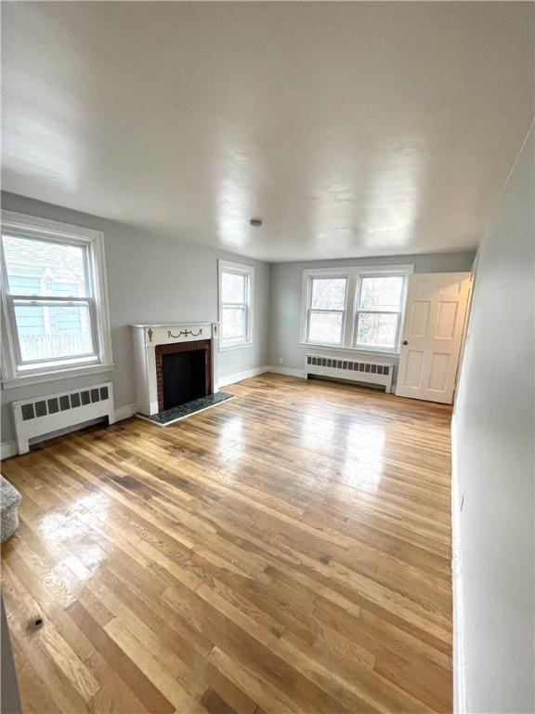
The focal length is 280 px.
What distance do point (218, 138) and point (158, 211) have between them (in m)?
1.54

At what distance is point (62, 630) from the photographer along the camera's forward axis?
4.21ft

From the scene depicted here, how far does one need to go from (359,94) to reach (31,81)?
1.33 m

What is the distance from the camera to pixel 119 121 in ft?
4.55

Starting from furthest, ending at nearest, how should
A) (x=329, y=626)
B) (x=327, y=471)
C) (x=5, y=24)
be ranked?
1. (x=327, y=471)
2. (x=329, y=626)
3. (x=5, y=24)

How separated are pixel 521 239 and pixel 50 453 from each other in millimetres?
3814

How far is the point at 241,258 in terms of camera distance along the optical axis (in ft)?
16.8

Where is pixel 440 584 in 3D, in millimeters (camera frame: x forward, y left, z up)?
(1556, -958, -1256)

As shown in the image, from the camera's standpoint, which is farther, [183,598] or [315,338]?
[315,338]

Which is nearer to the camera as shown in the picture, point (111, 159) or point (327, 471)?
point (111, 159)

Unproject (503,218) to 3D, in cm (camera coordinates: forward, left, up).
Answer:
(176, -148, 86)

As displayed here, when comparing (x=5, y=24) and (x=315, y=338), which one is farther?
(x=315, y=338)

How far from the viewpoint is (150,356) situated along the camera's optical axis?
11.7 ft

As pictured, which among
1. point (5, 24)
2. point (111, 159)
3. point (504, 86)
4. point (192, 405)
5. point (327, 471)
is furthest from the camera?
point (192, 405)

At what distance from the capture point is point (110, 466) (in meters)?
2.55

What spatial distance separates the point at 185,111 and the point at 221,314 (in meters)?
3.64

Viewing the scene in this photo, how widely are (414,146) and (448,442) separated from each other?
2.96 meters

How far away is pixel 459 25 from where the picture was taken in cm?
83

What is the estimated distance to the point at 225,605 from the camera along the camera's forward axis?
4.64 feet

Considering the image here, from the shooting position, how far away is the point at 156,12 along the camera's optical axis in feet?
2.76

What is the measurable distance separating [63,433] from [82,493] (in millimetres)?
1229

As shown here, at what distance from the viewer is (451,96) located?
3.69 ft

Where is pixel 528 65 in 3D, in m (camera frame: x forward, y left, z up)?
(0.96, -0.89, 0.99)
